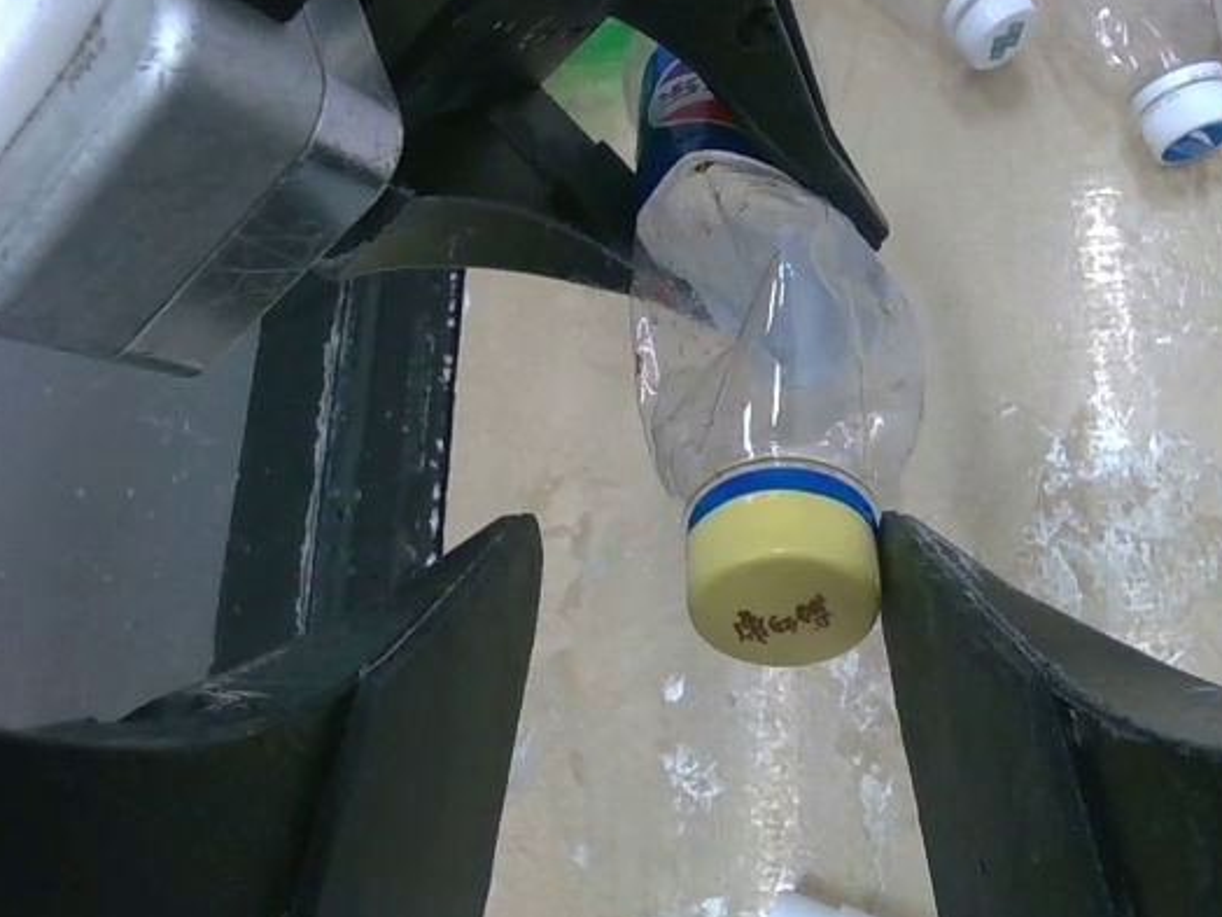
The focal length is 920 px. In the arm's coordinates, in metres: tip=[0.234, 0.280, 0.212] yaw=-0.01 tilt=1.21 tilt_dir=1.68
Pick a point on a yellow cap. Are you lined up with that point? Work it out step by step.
Yellow cap: at (784, 575)
Where the gripper would land, going straight down: (704, 535)
Gap right in the picture ≈ 0.016 m
Gap up in the picture ≈ -0.009 m
Picture right, in the arm's axes = (cos(yaw), sin(yaw)) = (cos(-0.01), sin(-0.01)) = (1.000, -0.010)
Picture up, in the arm's axes = (-sin(yaw), cos(yaw)) = (0.010, 1.000)
Move = gap right × picture right + gap up × picture up = 0.016 × (1.000, -0.010) + (-0.009) × (0.010, 1.000) = (0.016, -0.009) m
Target = tip + move = (0.234, 0.280) + (0.016, -0.009) = (0.250, 0.271) m
Distance to move = √(0.016² + (-0.009)²) = 0.018 m
Lined up (within 0.02 m)? 0.018 < 0.02, so yes
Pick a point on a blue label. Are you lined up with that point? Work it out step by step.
Blue label: at (682, 117)
Where the gripper would land, going straight down: (704, 535)
Gap right in the picture ≈ -0.012 m
Gap up in the picture ≈ 0.098 m
Picture right, in the arm's axes = (cos(yaw), sin(yaw)) = (cos(-0.01), sin(-0.01)) = (1.000, -0.010)
Picture up, in the arm's axes = (-sin(yaw), cos(yaw)) = (0.010, 1.000)
Move = gap right × picture right + gap up × picture up = -0.012 × (1.000, -0.010) + 0.098 × (0.010, 1.000) = (-0.011, 0.098) m
Target = tip + move = (0.234, 0.280) + (-0.011, 0.098) = (0.223, 0.378) m
Distance to move = √((-0.011)² + 0.098²) = 0.099 m
Lined up (within 0.02 m)? 0.099 ≥ 0.02, so no
